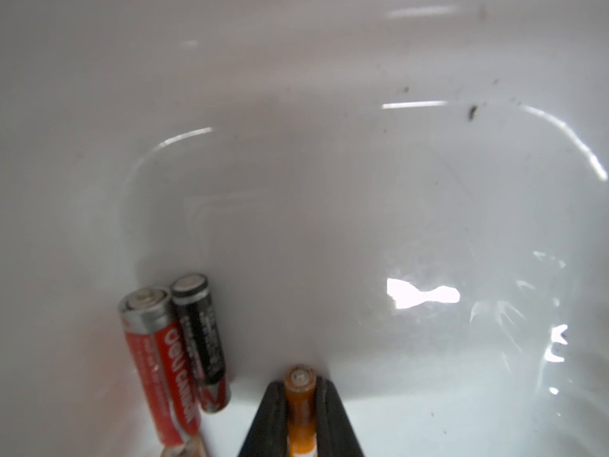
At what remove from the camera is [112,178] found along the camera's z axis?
0.072 m

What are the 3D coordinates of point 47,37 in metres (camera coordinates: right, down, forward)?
(-0.058, -0.040, 0.063)

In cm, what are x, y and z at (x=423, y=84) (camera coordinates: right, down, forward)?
(2.8, -3.1, 6.4)

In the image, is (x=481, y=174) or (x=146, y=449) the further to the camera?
(x=146, y=449)

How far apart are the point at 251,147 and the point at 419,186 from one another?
0.044 meters

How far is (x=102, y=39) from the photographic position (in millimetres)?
63

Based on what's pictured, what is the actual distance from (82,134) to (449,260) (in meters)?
0.102

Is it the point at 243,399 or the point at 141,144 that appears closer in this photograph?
the point at 141,144

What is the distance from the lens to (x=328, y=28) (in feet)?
0.205

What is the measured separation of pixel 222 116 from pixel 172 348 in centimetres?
6.1

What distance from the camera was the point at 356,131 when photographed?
6.6cm

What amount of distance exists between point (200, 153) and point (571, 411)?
14.4cm

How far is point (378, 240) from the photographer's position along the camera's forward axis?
0.075m

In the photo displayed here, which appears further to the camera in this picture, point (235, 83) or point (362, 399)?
point (362, 399)

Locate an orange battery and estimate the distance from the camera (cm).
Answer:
(301,412), 8.4 cm

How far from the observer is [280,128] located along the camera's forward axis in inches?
2.64

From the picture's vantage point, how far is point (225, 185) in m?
0.072

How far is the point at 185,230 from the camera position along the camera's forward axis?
2.97 inches
